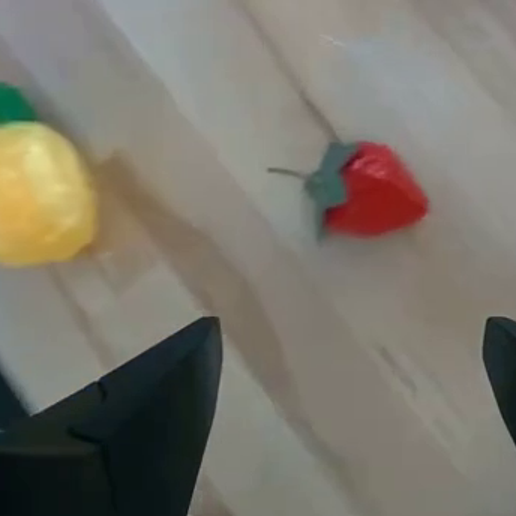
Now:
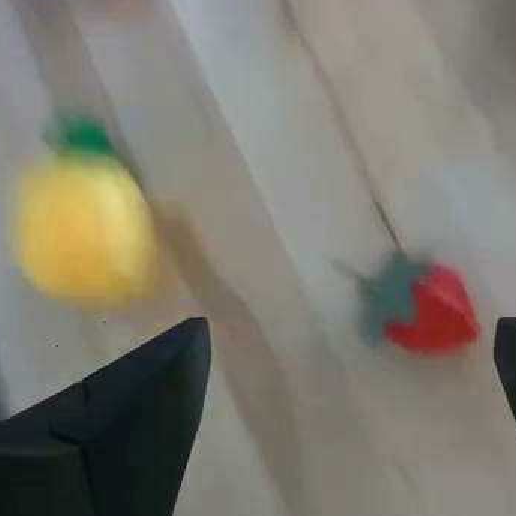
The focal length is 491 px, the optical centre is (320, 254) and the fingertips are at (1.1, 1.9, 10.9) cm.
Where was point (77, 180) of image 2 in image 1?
out of view
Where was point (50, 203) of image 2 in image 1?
out of view
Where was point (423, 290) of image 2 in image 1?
[354, 172]
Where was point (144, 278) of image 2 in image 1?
[93, 226]
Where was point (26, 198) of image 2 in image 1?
out of view
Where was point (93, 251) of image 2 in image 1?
[35, 213]
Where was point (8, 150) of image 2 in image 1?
out of view
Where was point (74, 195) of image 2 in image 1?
out of view
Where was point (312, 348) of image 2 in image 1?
[273, 256]
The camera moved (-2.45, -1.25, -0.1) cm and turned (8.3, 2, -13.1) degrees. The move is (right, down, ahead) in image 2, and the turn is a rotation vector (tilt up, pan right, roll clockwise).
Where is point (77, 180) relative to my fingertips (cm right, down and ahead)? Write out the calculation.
Match in image 1: out of view, so can't triangulate
Depth ≈ 17.3 cm
Right of the camera = (x − centre x) × depth / focal length = (77 − 320) × 17.3 / 491 = -8.6 cm
Down from the camera = (y − centre y) × depth / focal length = (180 − 254) × 17.3 / 491 = -2.6 cm
Offset = (right, down, depth) − fingertips = (-8.6, -2.6, 17.3) − (1.1, 1.9, 10.9) = (-9.7, -4.5, 6.4) cm
Is that point where the fingertips would close? no
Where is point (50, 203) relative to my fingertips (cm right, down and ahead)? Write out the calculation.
Match in image 1: out of view, so can't triangulate
Depth ≈ 17.0 cm
Right of the camera = (x − centre x) × depth / focal length = (50 − 320) × 17.0 / 491 = -9.3 cm
Down from the camera = (y − centre y) × depth / focal length = (203 − 254) × 17.0 / 491 = -1.8 cm
Offset = (right, down, depth) − fingertips = (-9.3, -1.8, 17.0) − (1.1, 1.9, 10.9) = (-10.4, -3.7, 6.1) cm
Is that point where the fingertips would close? no
